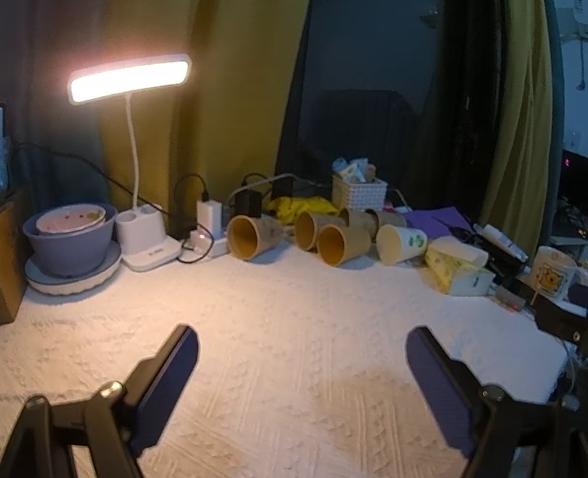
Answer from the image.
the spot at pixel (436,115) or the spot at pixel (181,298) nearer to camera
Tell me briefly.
It's the spot at pixel (181,298).

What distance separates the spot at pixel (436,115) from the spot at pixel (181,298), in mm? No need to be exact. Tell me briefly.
It's about 1200 millimetres.

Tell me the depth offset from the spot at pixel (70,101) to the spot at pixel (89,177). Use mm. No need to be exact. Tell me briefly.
Roughly 169 millimetres.

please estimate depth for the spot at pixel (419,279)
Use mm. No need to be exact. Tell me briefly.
About 483 millimetres from the camera.

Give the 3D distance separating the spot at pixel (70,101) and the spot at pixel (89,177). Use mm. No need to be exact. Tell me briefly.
About 198 millimetres apart.

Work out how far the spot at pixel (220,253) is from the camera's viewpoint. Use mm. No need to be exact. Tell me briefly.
That's 510 millimetres.

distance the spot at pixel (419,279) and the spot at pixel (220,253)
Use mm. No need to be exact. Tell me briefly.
I'd say 349 millimetres.

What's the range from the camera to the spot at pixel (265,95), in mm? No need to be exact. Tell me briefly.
Its depth is about 513 millimetres.

